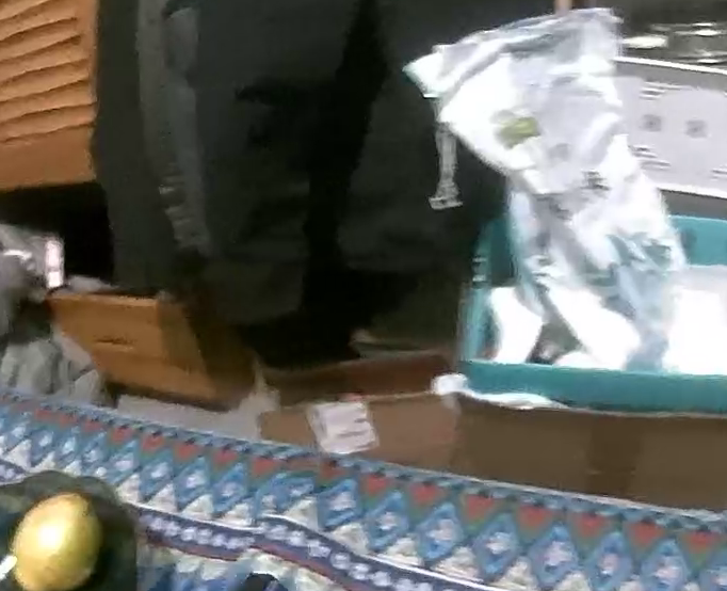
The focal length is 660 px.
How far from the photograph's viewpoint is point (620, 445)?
560 mm

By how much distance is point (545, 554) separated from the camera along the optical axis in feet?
1.192

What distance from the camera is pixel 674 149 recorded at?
2.293 feet

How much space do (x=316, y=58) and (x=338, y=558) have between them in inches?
17.31

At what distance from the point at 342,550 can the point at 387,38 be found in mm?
463

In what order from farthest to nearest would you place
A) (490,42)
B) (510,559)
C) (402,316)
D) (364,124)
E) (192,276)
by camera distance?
(402,316) → (192,276) → (364,124) → (490,42) → (510,559)

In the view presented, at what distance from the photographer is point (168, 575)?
0.409 m

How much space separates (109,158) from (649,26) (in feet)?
2.264

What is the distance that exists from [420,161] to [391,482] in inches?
14.06

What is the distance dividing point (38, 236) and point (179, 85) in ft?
1.934

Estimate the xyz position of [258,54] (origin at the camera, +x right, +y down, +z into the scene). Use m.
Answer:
(-0.104, -0.224, 0.582)

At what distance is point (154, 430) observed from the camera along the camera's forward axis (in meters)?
0.510

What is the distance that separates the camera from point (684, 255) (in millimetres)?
693

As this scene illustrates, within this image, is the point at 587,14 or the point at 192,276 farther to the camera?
the point at 192,276

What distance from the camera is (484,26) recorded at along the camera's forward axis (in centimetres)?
63.1

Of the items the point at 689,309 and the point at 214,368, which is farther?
the point at 214,368

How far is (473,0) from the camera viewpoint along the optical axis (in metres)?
0.621

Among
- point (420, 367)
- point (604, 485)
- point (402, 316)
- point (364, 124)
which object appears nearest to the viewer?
point (604, 485)

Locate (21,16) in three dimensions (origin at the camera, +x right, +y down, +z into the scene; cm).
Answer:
(-48.9, -40.0, 77.1)

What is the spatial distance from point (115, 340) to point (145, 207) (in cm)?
38.4

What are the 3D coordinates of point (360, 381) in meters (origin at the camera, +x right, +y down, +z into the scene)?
(-0.004, 0.115, 0.886)

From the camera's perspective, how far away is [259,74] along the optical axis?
58.4 centimetres

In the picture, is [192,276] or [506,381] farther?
[192,276]
